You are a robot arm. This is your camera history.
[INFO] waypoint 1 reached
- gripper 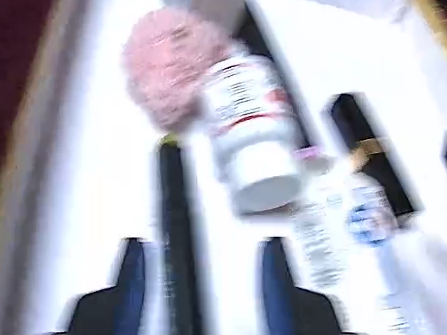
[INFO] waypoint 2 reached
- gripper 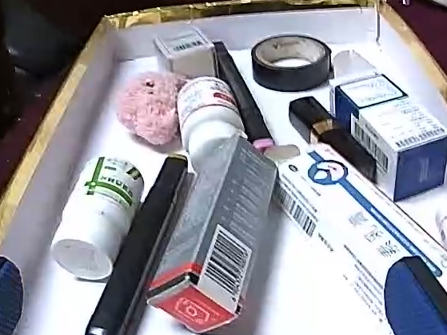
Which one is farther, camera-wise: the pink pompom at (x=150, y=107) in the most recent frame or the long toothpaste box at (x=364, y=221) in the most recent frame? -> The pink pompom is farther.
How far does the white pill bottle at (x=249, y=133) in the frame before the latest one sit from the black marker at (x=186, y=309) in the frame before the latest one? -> Best guess: 75 millimetres.
